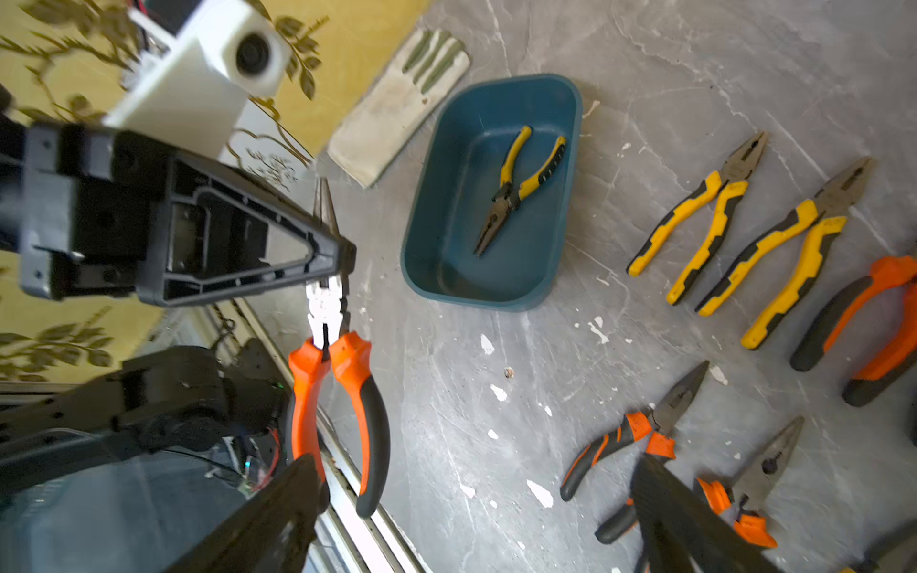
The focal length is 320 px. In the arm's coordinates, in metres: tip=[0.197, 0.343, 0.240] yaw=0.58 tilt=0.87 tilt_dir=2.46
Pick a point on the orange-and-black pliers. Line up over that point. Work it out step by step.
Orange-and-black pliers: pixel (339, 351)
Going straight down, the gripper lands at: (554, 433)
Gap right in the image ≈ -0.067 m
Gap up in the image ≈ 0.039 m
Image right, in the arm's axes = (cos(yaw), sin(yaw)) = (cos(0.58), sin(0.58)) = (0.836, 0.548)
Image up, in the arm's axes = (-sin(yaw), cos(yaw)) = (-0.548, 0.836)
Move = gap right · image right + gap up · image up = -0.067 · (0.836, 0.548) + 0.039 · (-0.548, 0.836) = (-0.077, -0.004) m
New position = tip + move = (0.197, 0.343) + (-0.077, -0.004) = (0.120, 0.339) m
Distance to move = √((-0.077)² + (-0.004)²) = 0.077 m
Lined up before moving (within 0.02 m)? 0.077 ≥ 0.02, so no
